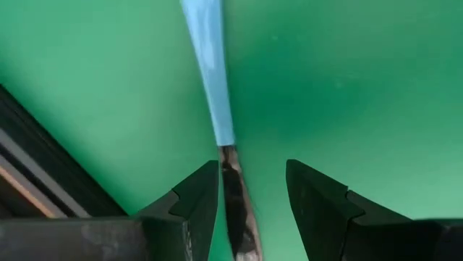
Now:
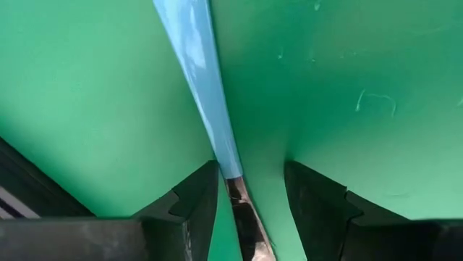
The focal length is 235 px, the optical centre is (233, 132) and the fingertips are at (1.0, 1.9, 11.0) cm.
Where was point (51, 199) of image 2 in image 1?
[59, 164]
